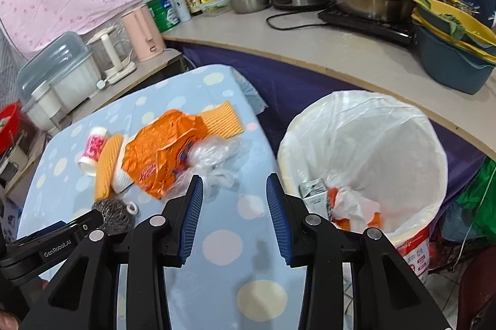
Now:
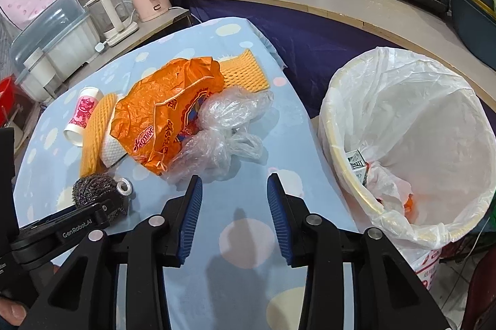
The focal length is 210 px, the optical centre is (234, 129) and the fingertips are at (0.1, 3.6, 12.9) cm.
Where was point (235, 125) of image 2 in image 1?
[214, 163]
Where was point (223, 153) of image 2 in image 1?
[205, 184]
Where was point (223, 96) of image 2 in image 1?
[205, 143]
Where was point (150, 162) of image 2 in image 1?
[153, 189]
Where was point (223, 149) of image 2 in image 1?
[205, 181]
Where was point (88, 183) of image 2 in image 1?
[105, 204]
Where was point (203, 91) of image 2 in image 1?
[190, 138]
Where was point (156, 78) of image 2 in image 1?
[155, 126]
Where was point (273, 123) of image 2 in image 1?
[244, 160]
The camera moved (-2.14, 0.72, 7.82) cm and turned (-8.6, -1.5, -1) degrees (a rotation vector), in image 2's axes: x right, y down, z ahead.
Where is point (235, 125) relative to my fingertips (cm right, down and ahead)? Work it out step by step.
Match in image 1: (214, 163)
Lens distortion: small
Without the rotation = (214, 163) rotated by (8.6, 1.5, 1) degrees = (219, 131)
Shift in x = 219 - 235 = -16 px
Pixels from centre = 219 - 234 = -15 px
Depth = (focal length × move right - pixels from centre × move ahead) / shift = (210 × (-2.14) - (-15) × 7.82) / (-16) = (-449.4 - (-117.3)) / (-16) = -332.1 / (-16) = 20.8 cm
Right of the camera = (x - centre x) × depth / focal length = (235 - 234) × 20.8 / 210 = 0.1 cm
Down from the camera = (y - centre y) × depth / focal length = (125 - 129) × 20.8 / 210 = -0.4 cm
Offset = (right, down, depth) - fingertips = (0.1, -0.4, 20.8) - (0.1, 3.6, 12.9) = (0.0, -4.0, 7.9) cm
Is that point where the fingertips would close? no
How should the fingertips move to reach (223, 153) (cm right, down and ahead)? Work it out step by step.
Match in image 1: (205, 184)
Lens distortion: too large to triangulate
Depth ≈ 19.1 cm
Right of the camera = (x - centre x) × depth / focal length = (223 - 234) × 19.1 / 210 = -1.0 cm
Down from the camera = (y - centre y) × depth / focal length = (153 - 129) × 19.1 / 210 = 2.2 cm
Offset = (right, down, depth) - fingertips = (-1.0, 2.2, 19.1) - (0.1, 3.6, 12.9) = (-1.1, -1.4, 6.2) cm
Is that point where the fingertips would close? no
